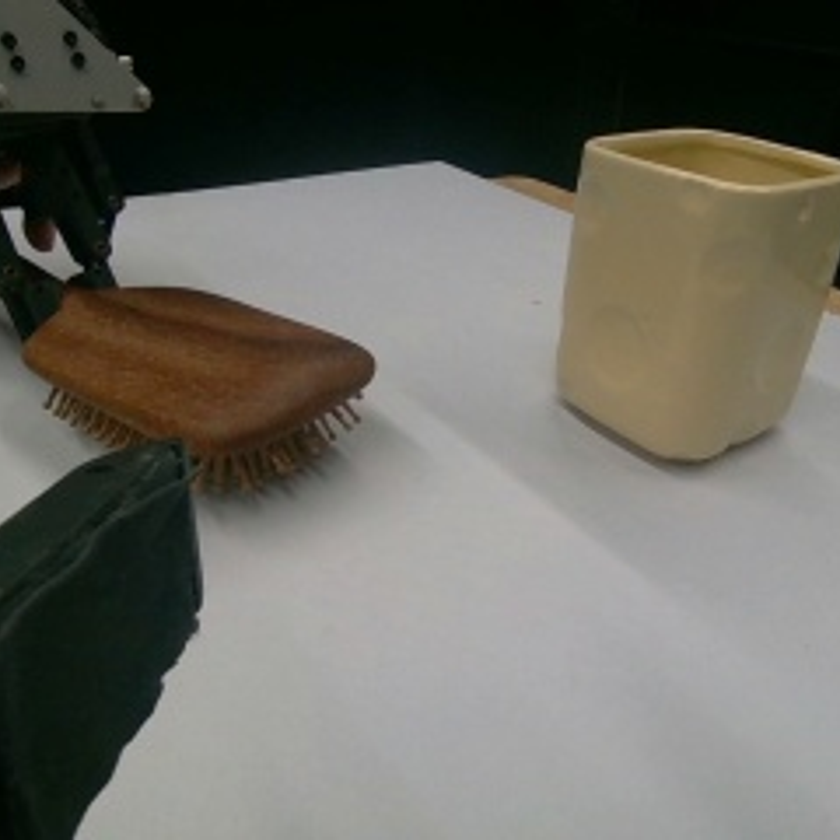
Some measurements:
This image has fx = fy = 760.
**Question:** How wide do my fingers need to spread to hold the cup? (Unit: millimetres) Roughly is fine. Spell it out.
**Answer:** ninety-seven millimetres

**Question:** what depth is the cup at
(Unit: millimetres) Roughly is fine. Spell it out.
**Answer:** two hundred forty-two millimetres

